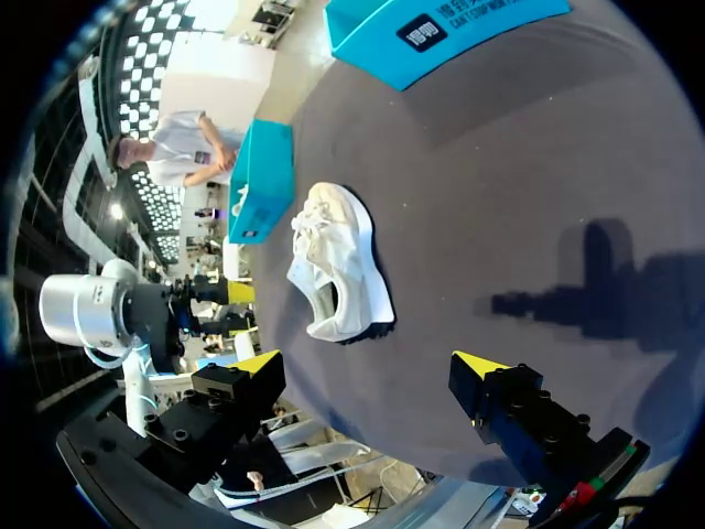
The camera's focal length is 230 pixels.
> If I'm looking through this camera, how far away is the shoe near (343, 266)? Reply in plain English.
The photo places the shoe near (343, 266) at a depth of 31.6 cm.
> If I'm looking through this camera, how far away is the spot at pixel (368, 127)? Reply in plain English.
The photo places the spot at pixel (368, 127) at a depth of 36.7 cm.
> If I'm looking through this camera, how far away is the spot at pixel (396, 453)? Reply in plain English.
The photo places the spot at pixel (396, 453) at a depth of 34.9 cm.
